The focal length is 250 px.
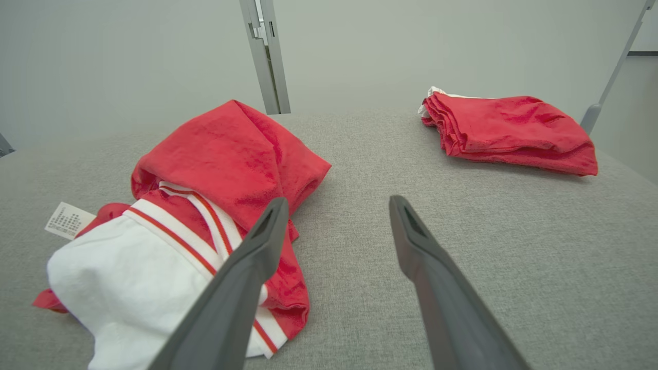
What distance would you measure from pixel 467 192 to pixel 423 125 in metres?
0.160

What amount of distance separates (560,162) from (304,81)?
63.8 centimetres

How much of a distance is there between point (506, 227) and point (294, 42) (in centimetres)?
67.0

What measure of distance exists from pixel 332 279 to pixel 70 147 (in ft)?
1.743

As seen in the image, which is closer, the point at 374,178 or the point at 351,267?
the point at 351,267

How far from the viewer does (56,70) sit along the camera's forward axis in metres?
0.713

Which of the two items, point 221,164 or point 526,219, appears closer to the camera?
point 221,164

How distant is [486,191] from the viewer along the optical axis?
0.254m

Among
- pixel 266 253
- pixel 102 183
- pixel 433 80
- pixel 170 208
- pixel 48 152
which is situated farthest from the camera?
pixel 433 80

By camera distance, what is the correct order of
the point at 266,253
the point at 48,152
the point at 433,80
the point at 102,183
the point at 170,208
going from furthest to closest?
the point at 433,80, the point at 48,152, the point at 102,183, the point at 170,208, the point at 266,253

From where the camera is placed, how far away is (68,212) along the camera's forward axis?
0.684 ft

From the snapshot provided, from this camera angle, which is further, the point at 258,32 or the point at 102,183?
the point at 258,32

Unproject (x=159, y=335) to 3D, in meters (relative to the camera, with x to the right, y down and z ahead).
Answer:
(-0.112, 0.100, 0.164)

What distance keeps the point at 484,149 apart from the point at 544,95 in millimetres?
730

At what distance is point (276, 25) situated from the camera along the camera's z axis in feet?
2.147

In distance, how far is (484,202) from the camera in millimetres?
244

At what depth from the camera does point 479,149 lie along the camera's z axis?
0.263m

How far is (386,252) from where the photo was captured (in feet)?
0.678

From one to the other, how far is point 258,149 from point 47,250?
24.2 cm

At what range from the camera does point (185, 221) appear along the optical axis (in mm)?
189

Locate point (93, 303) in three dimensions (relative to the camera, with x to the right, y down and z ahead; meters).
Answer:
(-0.153, 0.077, 0.159)

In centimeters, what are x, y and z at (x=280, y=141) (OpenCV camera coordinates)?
(-4.0, -3.6, 21.0)

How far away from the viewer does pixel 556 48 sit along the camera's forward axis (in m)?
0.673
